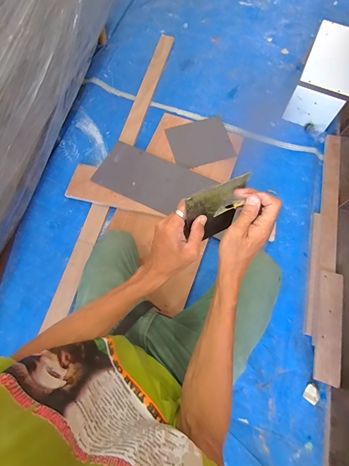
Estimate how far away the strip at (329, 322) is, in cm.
79.4
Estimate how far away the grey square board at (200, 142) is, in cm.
105.9
